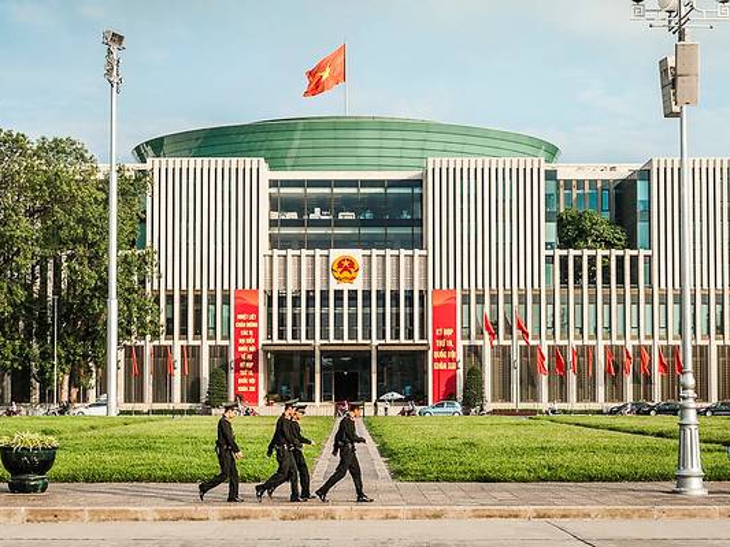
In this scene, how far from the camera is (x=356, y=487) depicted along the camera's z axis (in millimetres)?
22443

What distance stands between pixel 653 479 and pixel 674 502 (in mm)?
5656

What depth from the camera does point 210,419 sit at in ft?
240

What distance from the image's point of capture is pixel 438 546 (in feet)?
57.3

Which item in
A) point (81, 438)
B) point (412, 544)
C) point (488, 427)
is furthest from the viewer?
point (488, 427)

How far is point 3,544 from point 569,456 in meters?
19.8

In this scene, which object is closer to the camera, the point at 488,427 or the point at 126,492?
the point at 126,492

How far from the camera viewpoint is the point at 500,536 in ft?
61.4

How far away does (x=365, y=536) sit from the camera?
18.8m

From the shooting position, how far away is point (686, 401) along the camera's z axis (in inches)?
1004

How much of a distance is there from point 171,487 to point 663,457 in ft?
45.6

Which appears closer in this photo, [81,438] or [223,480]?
[223,480]

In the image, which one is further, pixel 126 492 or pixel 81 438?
pixel 81 438

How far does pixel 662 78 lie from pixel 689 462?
24.9 ft

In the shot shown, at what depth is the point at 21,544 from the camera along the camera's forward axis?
57.9ft

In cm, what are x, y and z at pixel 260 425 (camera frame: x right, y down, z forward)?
(-462, 678, 5976)

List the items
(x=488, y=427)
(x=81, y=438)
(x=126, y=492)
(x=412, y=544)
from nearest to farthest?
(x=412, y=544) < (x=126, y=492) < (x=81, y=438) < (x=488, y=427)

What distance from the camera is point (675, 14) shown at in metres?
26.7

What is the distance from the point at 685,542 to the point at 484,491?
7.46m

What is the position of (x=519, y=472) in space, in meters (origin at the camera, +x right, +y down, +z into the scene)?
(3.32, 4.27, 29.02)

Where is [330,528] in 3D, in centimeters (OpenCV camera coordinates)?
(-51, 378, 1996)

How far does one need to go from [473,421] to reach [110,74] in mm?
24968

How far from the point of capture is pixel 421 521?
2110 centimetres
